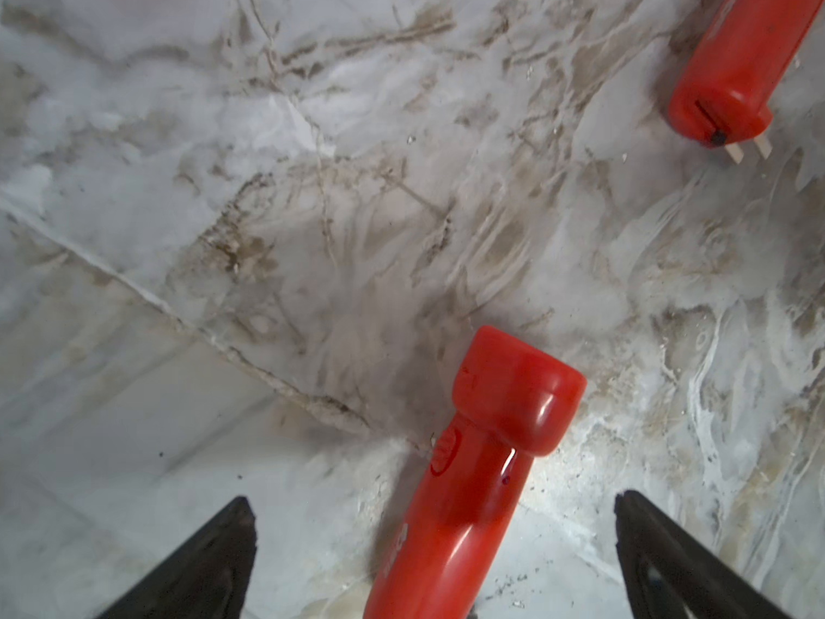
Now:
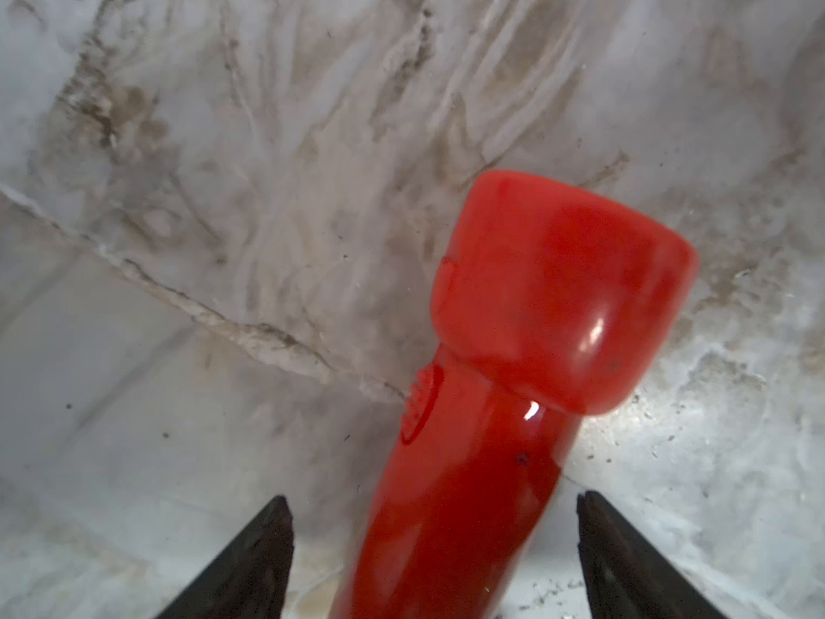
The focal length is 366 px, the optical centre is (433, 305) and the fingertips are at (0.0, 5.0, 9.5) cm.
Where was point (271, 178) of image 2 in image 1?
[344, 302]
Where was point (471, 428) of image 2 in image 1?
[478, 464]
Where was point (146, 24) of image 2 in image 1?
[273, 201]
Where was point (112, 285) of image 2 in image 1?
[216, 364]
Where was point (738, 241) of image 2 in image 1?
[610, 360]
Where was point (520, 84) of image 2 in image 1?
[498, 265]
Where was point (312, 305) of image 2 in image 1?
[362, 385]
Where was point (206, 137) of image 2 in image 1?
[303, 273]
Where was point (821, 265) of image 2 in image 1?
[650, 376]
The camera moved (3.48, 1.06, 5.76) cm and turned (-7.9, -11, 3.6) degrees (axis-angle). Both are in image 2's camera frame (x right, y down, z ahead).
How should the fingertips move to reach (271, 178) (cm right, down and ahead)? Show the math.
Same point in image 1: (344, 302)
Lens distortion: small
With the camera's turn undone = (344, 302) rotated by (7.9, 11, -3.6) degrees = (414, 255)
Disparity in x = 414 - 271 = 143 px
Pixels from centre = 414 - 433 = -19 px
Depth = (focal length * move right - pixels from centre * move ahead) / disparity = (366 * 3.48 - (-19) * 5.76) / 143 = (1273.68 - (-109.44)) / 143 = 1383.12 / 143 = 9.7 cm
Right of the camera ≈ -4.3 cm
Down from the camera ≈ -3.1 cm
Offset = (right, down, depth) - fingertips = (-4.3, -3.1, 9.7) - (0.0, 5.0, 9.5) = (-4.3, -8.1, 0.2) cm
Would closing now pinch that exact spot? no
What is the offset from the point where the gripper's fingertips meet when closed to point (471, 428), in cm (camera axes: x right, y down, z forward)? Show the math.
Same point in image 1: (478, 464)
Lens distortion: small
With the camera's turn undone = (478, 464) rotated by (7.9, 11, -3.6) degrees = (556, 407)
Disparity in x = 556 - 471 = 85 px
Pixels from centre = 556 - 433 = 123 px
Depth = (focal length * move right - pixels from centre * move ahead) / disparity = (366 * 3.48 - 123 * 5.76) / 85 = (1273.68 - 708.48) / 85 = 565.2 / 85 = 6.6 cm
Right of the camera = (x - centre x) * depth / focal length = (471 - 433) * 6.6 / 366 = 0.7 cm
Down from the camera = (y - centre y) * depth / focal length = (428 - 305) * 6.6 / 366 = 2.2 cm
Offset = (right, down, depth) - fingertips = (0.7, 2.2, 6.6) - (0.0, 5.0, 9.5) = (0.7, -2.8, -2.9) cm
Would closing now pinch that exact spot? no
